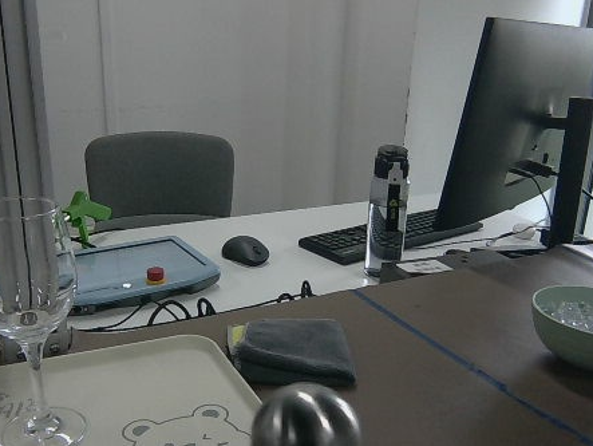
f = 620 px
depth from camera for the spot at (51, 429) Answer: Estimated at 49.7 cm.
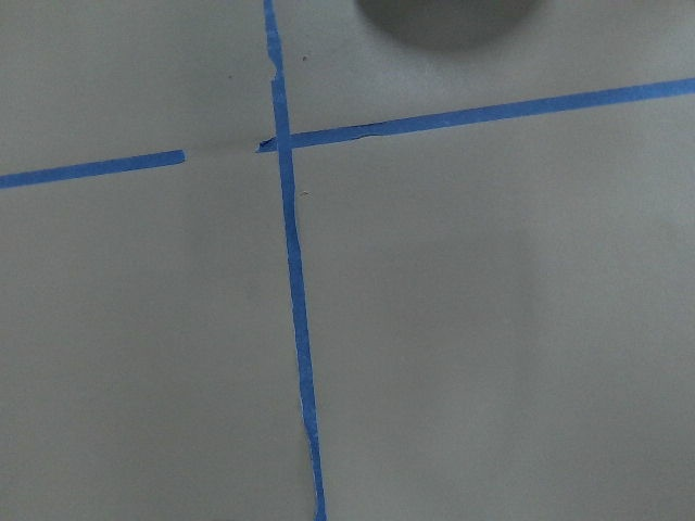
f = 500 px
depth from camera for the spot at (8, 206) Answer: Estimated at 36.9 cm.
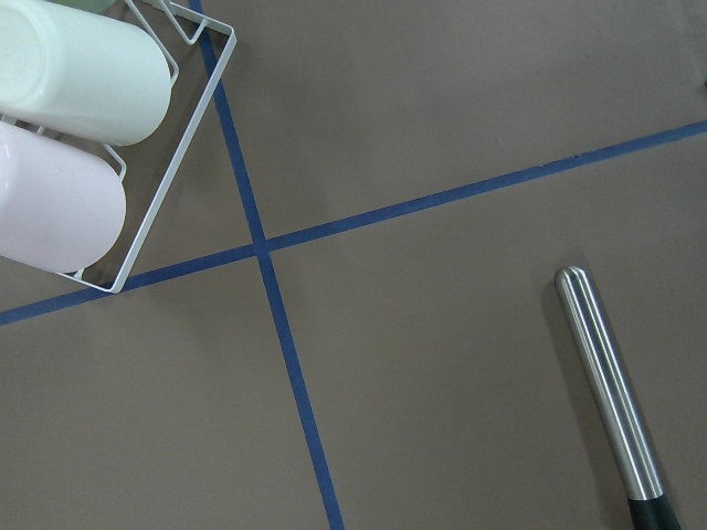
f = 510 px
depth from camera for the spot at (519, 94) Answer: Estimated at 42.7 cm.
